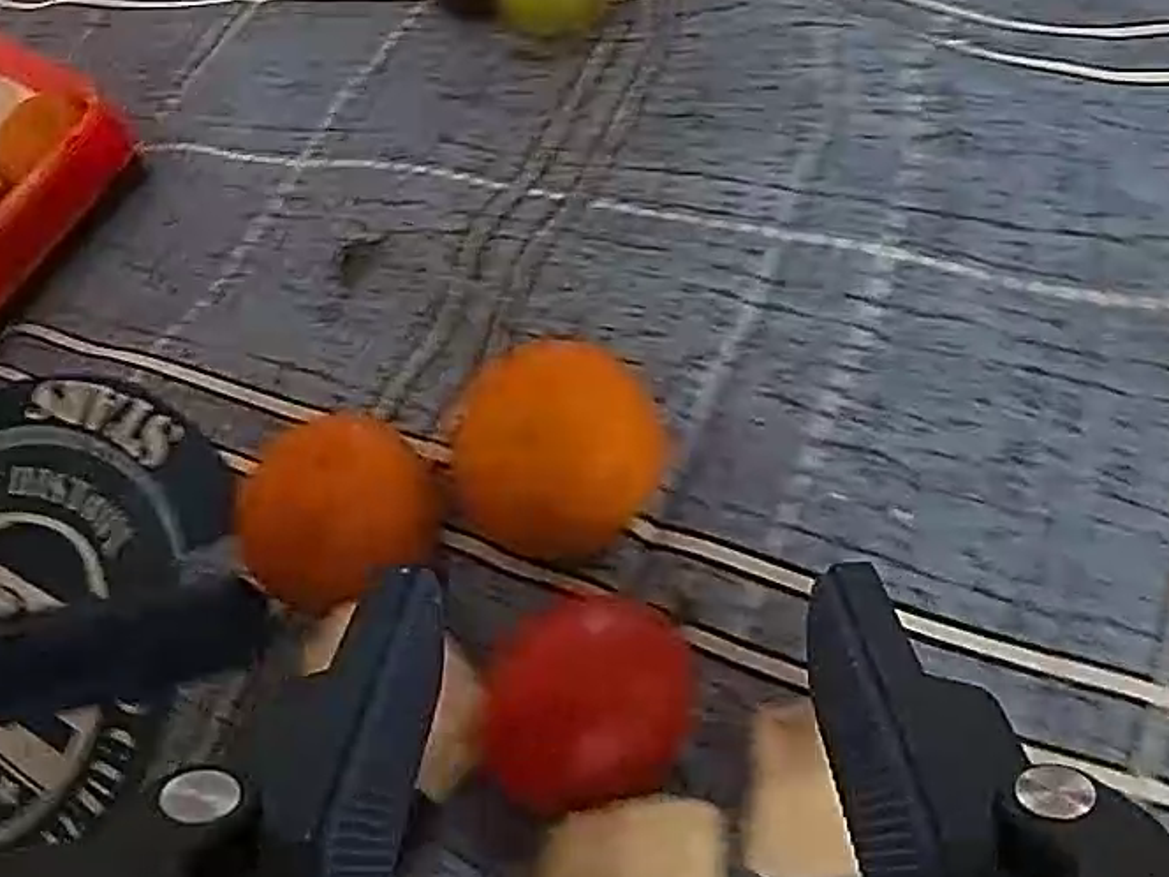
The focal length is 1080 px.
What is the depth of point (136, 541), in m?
0.214
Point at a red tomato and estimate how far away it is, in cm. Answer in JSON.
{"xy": [594, 684], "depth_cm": 14.4}
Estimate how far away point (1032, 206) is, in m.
0.205
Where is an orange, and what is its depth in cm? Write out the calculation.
Position in the image: (555, 437)
Endpoints: (560, 340), (560, 560)
Apparent size = 560 - 340 = 220 px
Real size ~ 3.6 cm
Distance = focal length * real size / apparent size = 1080 * 3.6 / 220 = 17.7 cm
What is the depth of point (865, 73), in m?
0.241
